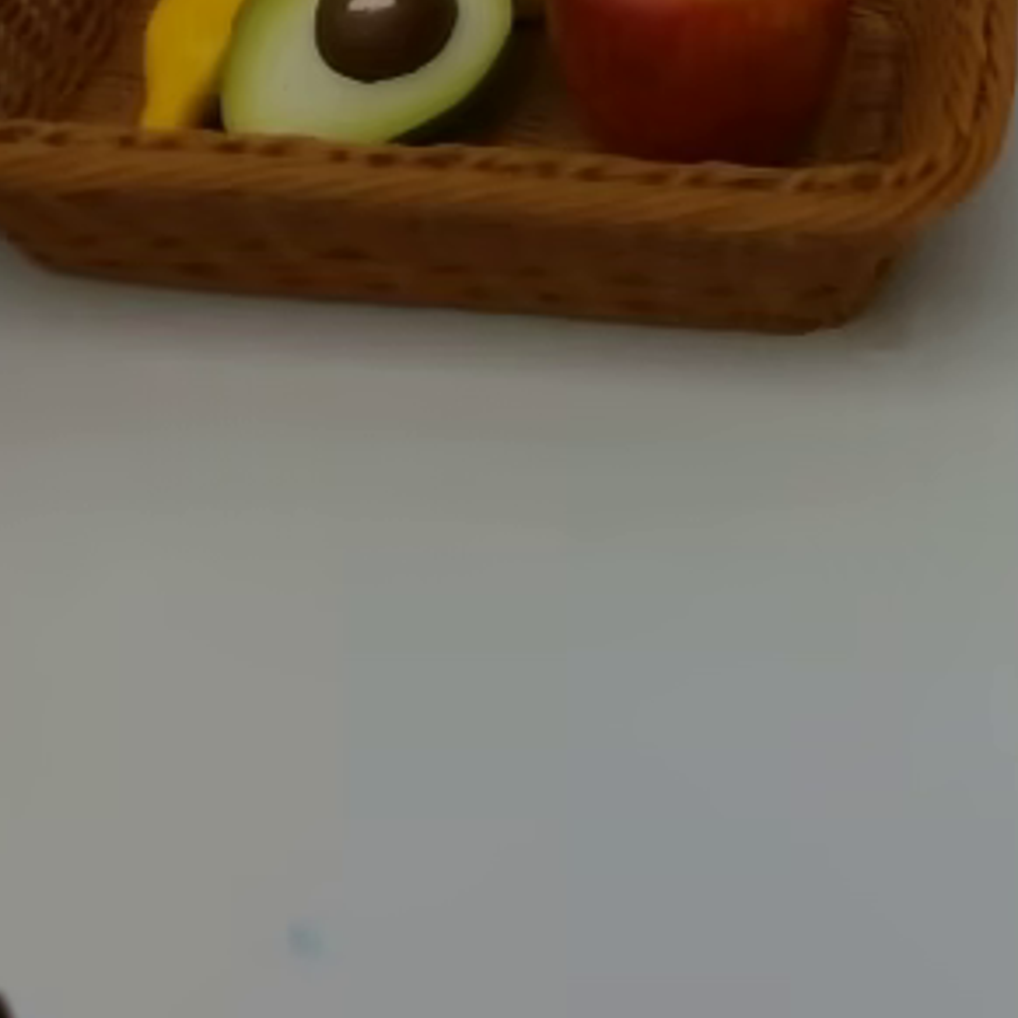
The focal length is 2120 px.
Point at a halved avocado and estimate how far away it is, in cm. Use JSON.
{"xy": [376, 29], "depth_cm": 57.0}
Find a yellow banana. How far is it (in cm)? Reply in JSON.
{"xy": [187, 33], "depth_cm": 60.4}
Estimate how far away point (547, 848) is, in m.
0.461
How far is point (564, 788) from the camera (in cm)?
47.2
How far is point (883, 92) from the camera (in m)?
0.638
